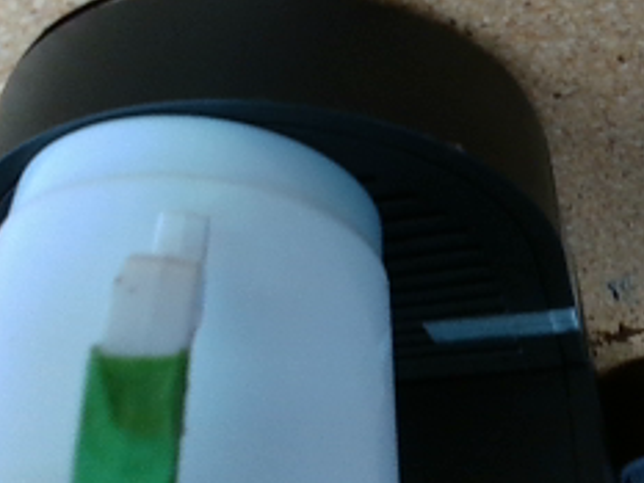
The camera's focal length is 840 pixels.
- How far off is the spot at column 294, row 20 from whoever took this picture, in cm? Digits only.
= 13
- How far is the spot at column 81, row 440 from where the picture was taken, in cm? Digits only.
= 7
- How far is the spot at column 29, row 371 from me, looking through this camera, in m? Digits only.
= 0.11
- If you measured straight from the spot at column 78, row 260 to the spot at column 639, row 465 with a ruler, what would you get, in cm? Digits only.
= 19
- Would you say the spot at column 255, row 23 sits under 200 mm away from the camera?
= Yes.
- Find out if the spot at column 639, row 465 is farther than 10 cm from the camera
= Yes.
